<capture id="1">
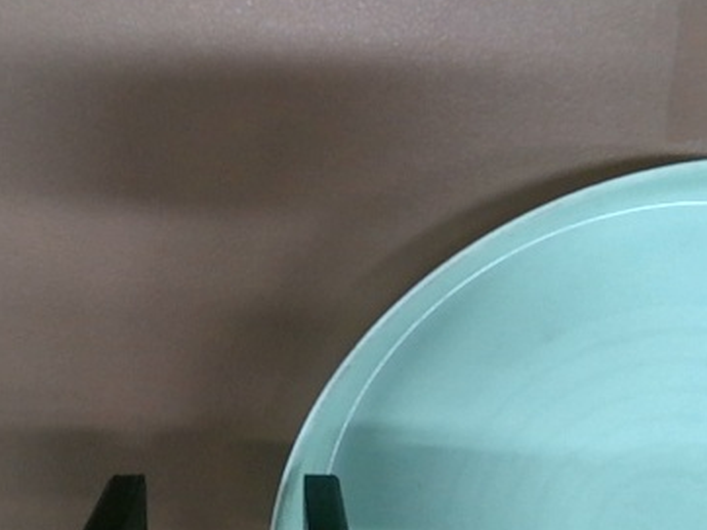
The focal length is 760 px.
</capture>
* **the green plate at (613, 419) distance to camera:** 18.0cm.
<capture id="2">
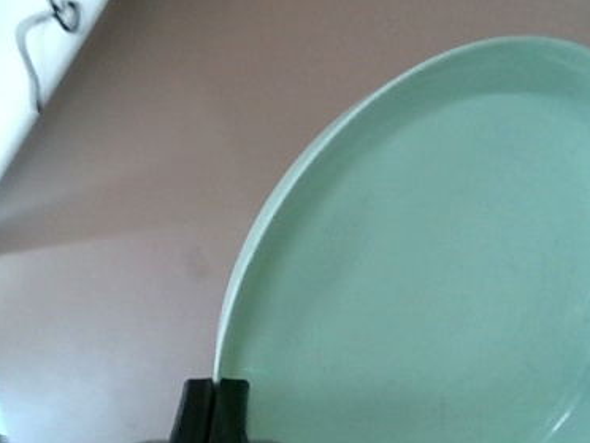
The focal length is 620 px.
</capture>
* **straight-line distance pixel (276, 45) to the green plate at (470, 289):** 28.2cm.
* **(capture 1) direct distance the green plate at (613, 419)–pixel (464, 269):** 5.2cm.
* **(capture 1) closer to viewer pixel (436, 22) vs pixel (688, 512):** Pixel (436, 22).
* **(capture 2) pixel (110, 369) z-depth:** 69.6cm.
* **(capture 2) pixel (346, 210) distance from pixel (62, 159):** 61.3cm.
